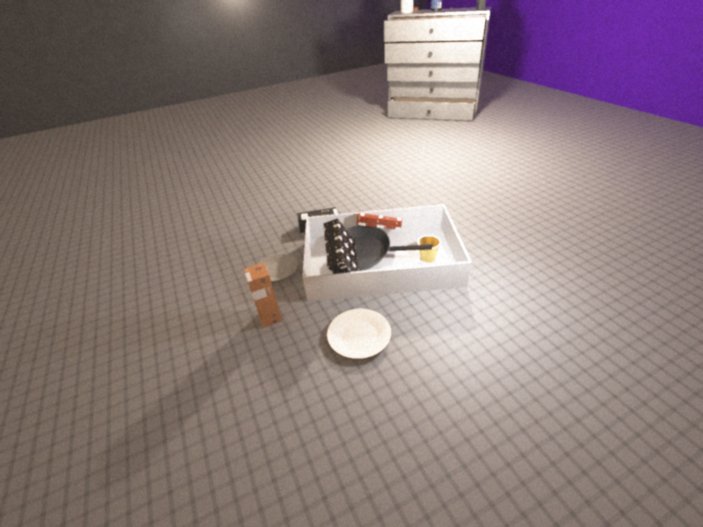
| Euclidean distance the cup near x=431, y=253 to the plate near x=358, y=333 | 0.45 meters |
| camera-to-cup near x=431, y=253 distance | 1.50 meters |
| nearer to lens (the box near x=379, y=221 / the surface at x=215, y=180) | The box near x=379, y=221 |
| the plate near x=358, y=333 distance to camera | 1.28 meters |
